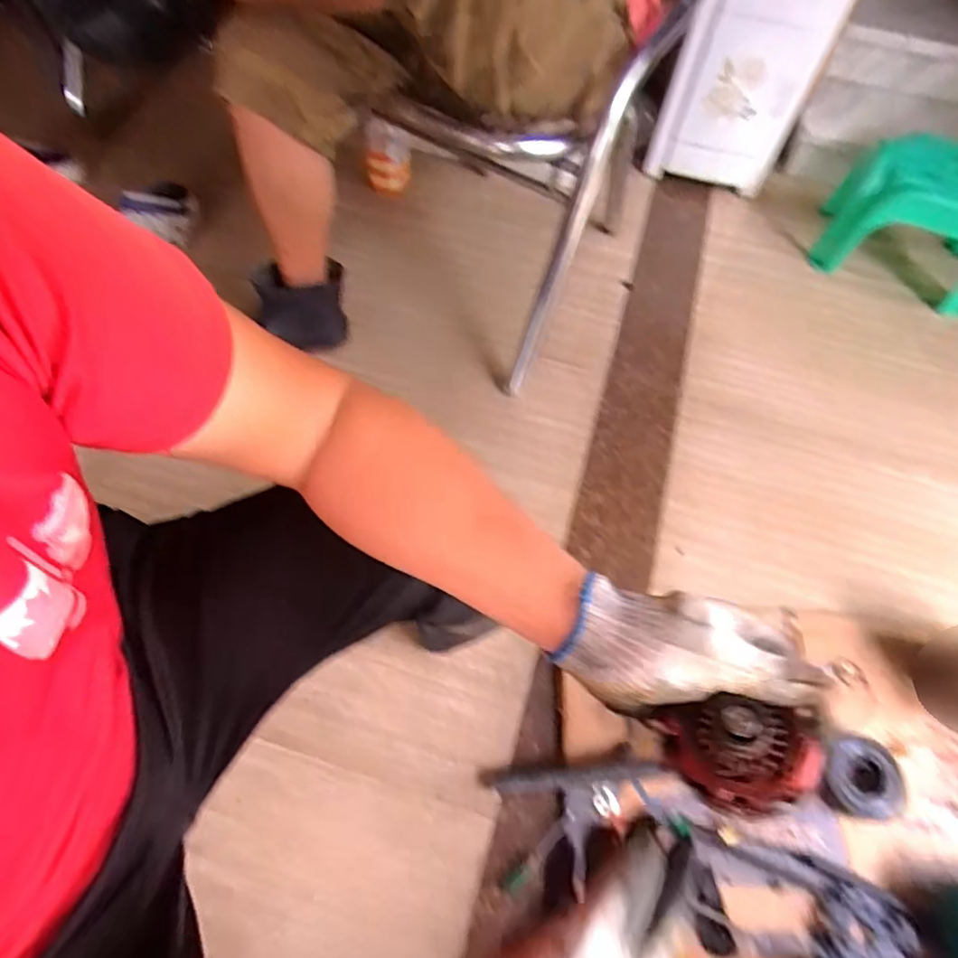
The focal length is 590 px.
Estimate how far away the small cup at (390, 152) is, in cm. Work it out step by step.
Opposite edges: (386, 122), (385, 194)
Actual size ≈ 15.3 cm
Size in the image = √((386 - 385)² + (194 - 122)²) = 72 px
Depth = focal length · actual size / size in the image = 590 · 15.3 / 72 = 125.4 cm
